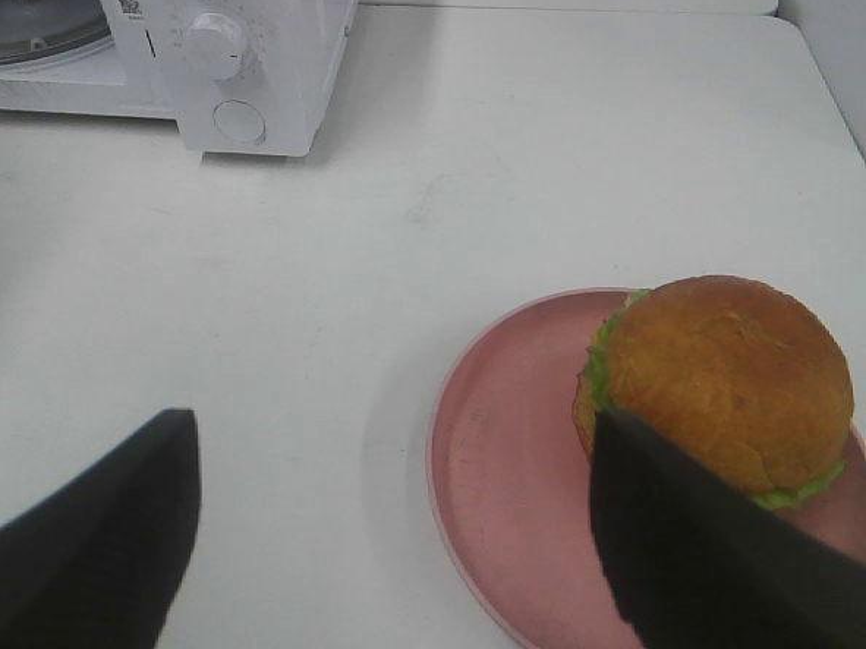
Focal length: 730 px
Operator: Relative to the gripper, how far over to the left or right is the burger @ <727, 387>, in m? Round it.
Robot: About 0.14m right.
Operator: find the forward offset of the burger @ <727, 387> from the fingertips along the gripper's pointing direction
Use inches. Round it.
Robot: Close to 6in.
